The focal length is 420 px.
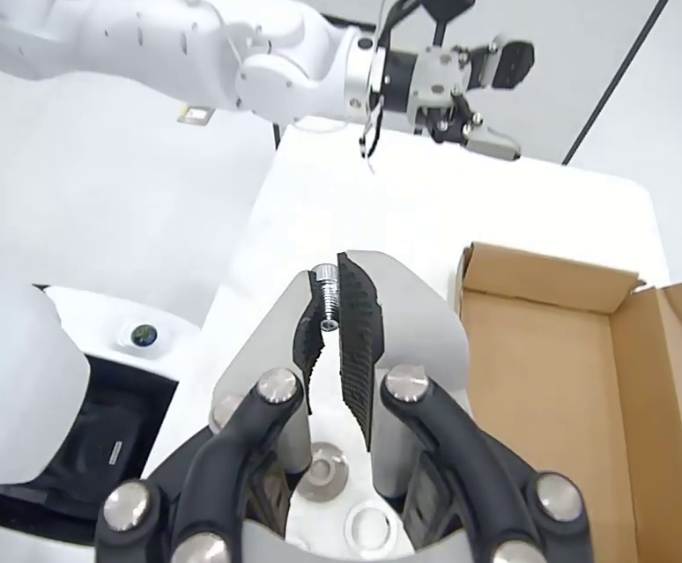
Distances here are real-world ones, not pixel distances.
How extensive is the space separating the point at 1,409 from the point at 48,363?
0.054 metres

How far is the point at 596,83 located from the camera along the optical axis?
32.18 inches

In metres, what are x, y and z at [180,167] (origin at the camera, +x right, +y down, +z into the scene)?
(-0.603, -0.413, 1.591)

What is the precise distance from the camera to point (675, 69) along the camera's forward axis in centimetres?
203.1

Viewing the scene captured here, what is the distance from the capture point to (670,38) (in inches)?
86.10

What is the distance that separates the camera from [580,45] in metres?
0.772

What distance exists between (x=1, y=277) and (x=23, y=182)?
1.475m

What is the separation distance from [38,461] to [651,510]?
0.621m

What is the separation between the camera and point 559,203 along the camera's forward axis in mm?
624

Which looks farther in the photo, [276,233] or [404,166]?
[404,166]

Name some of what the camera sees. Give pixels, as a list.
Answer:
- small threaded pin [326, 293]

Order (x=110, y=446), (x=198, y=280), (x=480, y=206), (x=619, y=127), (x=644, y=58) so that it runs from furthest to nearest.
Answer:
(x=644, y=58), (x=619, y=127), (x=198, y=280), (x=110, y=446), (x=480, y=206)

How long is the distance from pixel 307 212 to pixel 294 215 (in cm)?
1.8

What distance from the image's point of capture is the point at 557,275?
49.8cm

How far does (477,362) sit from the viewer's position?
1.587 feet

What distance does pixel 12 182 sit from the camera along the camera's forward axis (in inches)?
61.73

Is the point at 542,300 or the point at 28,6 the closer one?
the point at 28,6

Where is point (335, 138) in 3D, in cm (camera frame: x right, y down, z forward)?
(-1.7, -22.8, 68.4)
